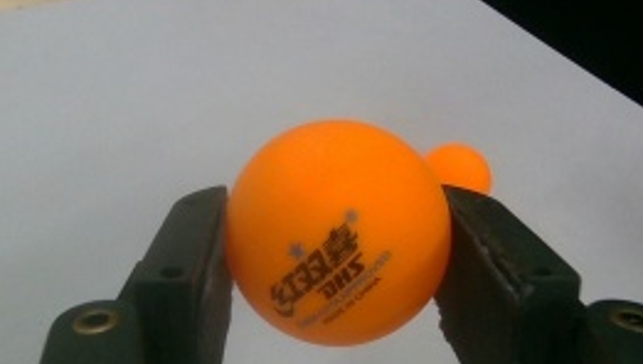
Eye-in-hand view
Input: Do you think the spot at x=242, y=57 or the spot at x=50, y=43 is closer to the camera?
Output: spot at x=50, y=43
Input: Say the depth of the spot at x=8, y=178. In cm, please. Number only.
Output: 22.9
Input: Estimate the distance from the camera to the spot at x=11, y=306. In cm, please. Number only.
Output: 19.1
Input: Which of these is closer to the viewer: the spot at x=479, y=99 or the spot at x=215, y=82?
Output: spot at x=215, y=82
